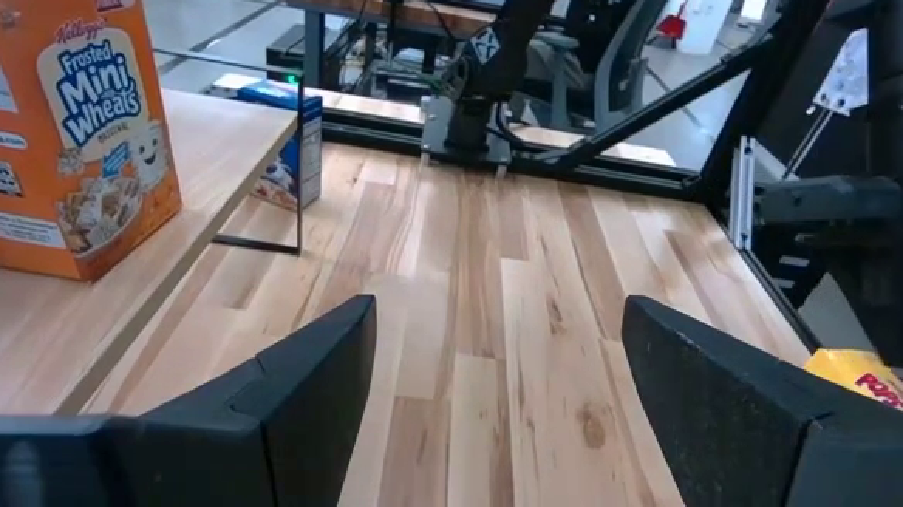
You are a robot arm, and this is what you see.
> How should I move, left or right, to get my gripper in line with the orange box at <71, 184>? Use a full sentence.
The side of the gripper that the orange box at <71, 184> is on is the left.
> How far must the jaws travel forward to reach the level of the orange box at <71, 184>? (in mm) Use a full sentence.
In the gripper's forward direction, the gap from the tips to the orange box at <71, 184> measures 97mm.
